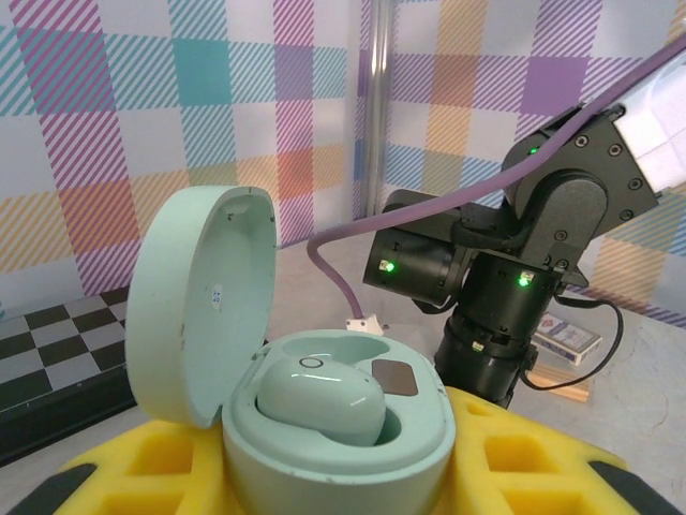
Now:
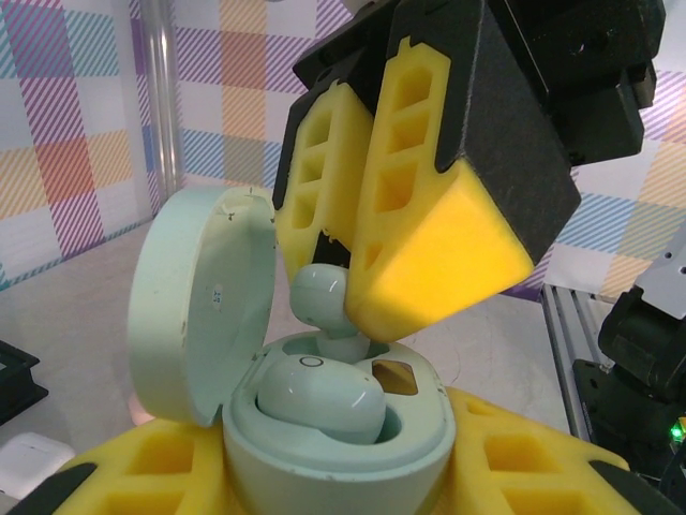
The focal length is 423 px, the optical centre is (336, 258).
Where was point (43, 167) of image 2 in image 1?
[280, 171]
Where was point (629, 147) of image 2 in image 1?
moved
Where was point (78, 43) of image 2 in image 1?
[319, 72]
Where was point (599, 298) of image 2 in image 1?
out of view
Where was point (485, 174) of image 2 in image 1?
out of view
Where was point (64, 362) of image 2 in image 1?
[281, 324]
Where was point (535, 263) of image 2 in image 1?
out of view
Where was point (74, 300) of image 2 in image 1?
[289, 279]
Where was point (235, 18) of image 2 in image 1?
[451, 42]
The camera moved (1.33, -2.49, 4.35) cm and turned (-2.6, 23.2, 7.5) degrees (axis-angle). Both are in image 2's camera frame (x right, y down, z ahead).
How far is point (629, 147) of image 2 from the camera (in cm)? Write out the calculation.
In image 1: it moved, so can't triangulate
Depth by eye ≈ 11.1 cm
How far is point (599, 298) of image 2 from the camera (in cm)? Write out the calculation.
In image 1: out of view, so can't triangulate
Depth by eye ≈ 68.3 cm
